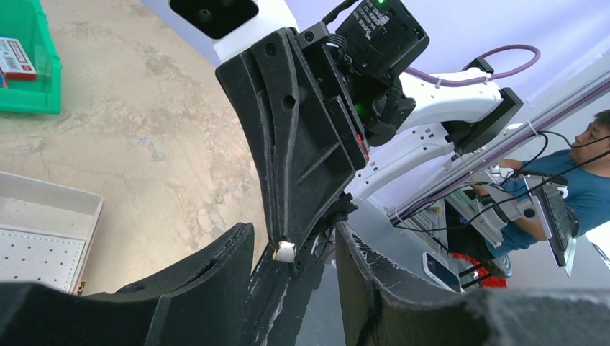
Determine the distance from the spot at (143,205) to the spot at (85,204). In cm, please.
Approximately 11.2cm
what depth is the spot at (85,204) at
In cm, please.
Approximately 35.4cm
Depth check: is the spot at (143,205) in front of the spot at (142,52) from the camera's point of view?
Yep
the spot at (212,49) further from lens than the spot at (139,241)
Yep
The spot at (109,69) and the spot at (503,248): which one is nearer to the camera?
The spot at (109,69)
